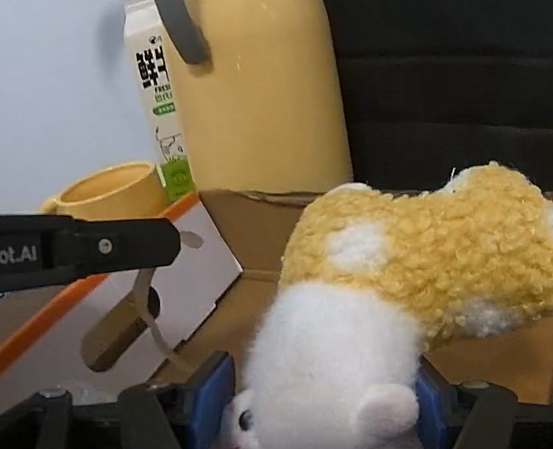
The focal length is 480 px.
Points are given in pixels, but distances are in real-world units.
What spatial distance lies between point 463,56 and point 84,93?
69.4 centimetres

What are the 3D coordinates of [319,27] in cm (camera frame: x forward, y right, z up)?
(35.1, 3.1, 15.1)

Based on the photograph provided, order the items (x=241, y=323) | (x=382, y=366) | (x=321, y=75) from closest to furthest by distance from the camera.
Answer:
(x=382, y=366) < (x=241, y=323) < (x=321, y=75)

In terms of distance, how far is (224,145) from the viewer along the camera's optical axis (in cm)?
36.3

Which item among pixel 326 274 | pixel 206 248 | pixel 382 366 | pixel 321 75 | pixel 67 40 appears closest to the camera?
pixel 382 366

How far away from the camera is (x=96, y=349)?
0.800 feet

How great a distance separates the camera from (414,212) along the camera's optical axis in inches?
5.33

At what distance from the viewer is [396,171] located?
45.5cm

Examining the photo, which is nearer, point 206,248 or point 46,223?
point 46,223

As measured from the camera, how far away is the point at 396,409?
0.096m

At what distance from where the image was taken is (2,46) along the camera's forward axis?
0.913 metres

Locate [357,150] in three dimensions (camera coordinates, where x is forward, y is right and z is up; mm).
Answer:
(472, 78, 73)

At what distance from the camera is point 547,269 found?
0.117 meters

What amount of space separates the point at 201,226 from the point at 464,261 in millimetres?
233

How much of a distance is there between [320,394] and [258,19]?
0.286 meters

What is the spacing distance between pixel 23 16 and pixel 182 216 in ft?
2.646

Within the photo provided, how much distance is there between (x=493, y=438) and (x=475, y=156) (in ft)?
1.230

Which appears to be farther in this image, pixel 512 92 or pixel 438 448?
pixel 512 92

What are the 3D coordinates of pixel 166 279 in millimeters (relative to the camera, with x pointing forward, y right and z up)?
(296, -68, -34)

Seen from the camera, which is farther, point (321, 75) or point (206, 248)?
point (321, 75)

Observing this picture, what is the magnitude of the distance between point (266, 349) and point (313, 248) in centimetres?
3.4

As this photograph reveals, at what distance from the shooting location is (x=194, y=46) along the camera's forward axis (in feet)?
1.041

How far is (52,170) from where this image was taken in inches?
39.31
